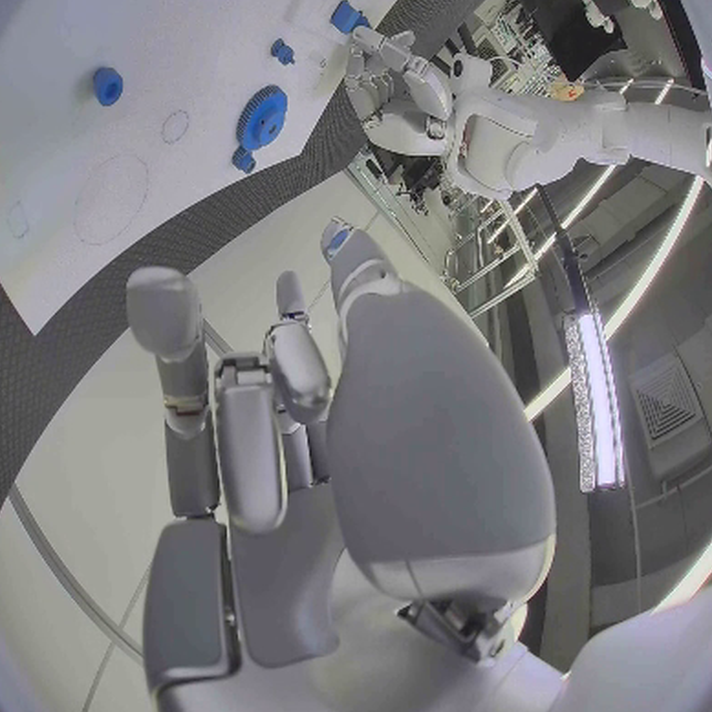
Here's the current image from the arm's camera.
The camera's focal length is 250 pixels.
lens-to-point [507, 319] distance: 235.4 centimetres
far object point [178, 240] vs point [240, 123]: Point [178, 240]
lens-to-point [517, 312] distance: 228.8 centimetres
